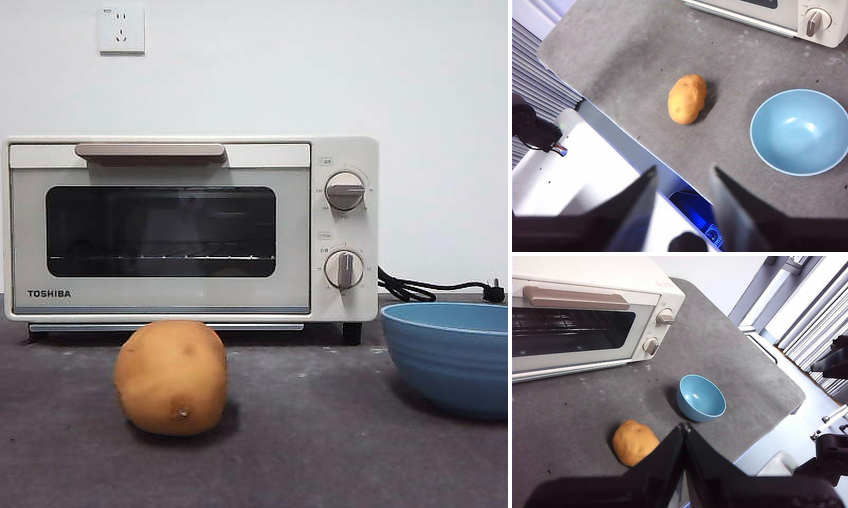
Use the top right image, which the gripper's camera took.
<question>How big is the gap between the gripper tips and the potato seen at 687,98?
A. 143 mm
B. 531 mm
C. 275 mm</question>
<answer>C</answer>
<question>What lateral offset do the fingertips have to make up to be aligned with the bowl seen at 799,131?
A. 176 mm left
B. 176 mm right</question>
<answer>B</answer>
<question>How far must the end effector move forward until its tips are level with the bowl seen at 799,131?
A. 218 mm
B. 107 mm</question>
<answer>A</answer>
